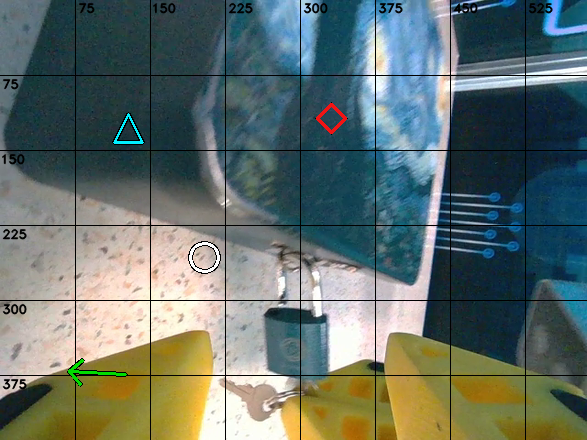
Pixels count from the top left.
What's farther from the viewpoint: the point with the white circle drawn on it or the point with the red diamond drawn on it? The point with the white circle drawn on it
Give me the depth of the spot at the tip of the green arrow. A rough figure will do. 68 millimeters
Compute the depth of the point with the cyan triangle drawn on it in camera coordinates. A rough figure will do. 65 millimeters
